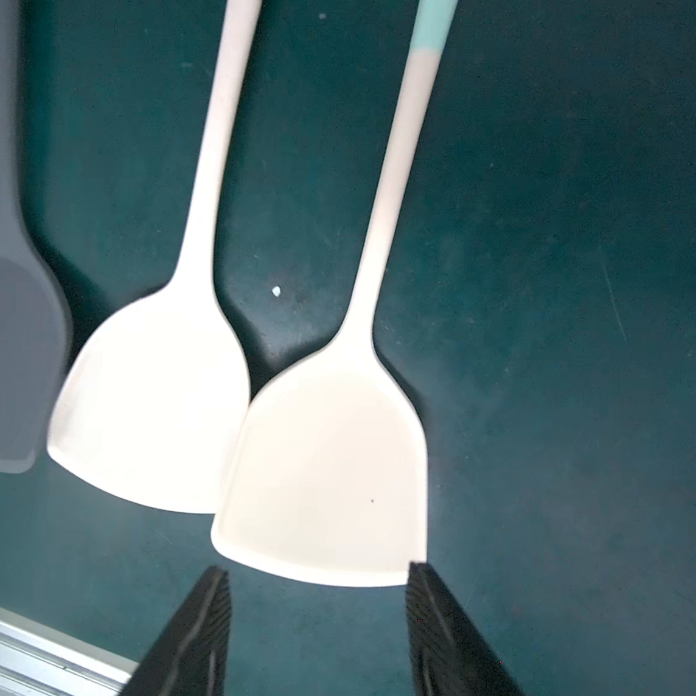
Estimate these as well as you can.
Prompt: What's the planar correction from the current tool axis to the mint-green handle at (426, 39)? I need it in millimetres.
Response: right by 42mm, then up by 119mm

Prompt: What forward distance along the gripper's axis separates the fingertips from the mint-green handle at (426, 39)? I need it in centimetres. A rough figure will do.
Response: around 13cm

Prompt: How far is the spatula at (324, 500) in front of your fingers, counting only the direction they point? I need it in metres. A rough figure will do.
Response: around 0.08m

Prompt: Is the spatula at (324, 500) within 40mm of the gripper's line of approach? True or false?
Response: false

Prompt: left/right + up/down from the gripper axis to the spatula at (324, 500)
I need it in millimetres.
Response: right by 5mm, then down by 54mm

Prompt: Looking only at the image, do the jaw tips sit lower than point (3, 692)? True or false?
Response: false

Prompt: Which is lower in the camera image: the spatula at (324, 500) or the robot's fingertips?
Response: the robot's fingertips

